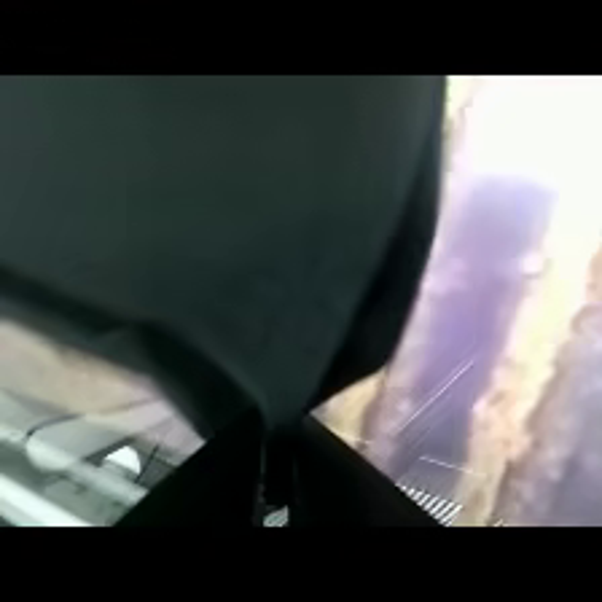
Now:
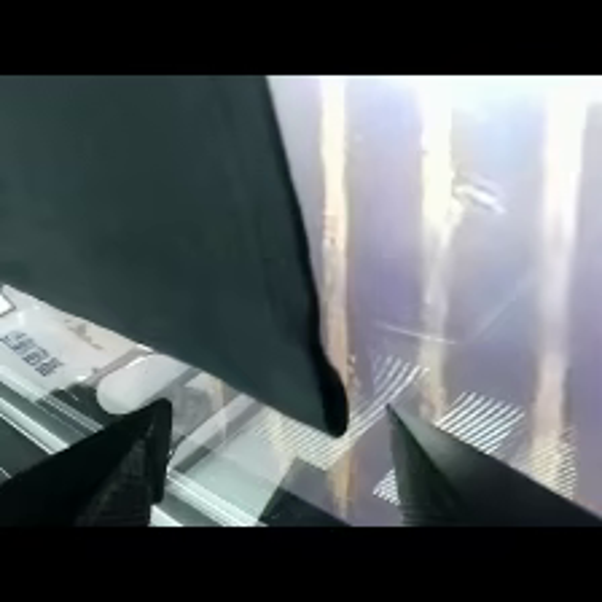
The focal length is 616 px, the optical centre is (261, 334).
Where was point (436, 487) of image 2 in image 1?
on the gripper
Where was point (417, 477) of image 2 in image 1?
on the gripper
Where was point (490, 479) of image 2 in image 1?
on the gripper
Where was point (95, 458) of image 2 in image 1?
on the gripper
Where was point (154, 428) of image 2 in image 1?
on the gripper
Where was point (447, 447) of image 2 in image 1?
on the gripper
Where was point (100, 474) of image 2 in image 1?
on the gripper
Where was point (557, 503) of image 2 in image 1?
on the gripper
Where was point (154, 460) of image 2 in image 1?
on the gripper
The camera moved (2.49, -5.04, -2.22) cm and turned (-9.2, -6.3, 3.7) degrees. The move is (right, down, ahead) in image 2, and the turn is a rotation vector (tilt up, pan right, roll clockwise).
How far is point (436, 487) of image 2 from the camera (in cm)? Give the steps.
Same point in image 1: it moves with the camera, so can't triangulate
Depth ≈ 13.0 cm
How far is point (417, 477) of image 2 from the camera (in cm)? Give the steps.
Same point in image 1: it moves with the camera, so can't triangulate
Depth ≈ 14.1 cm
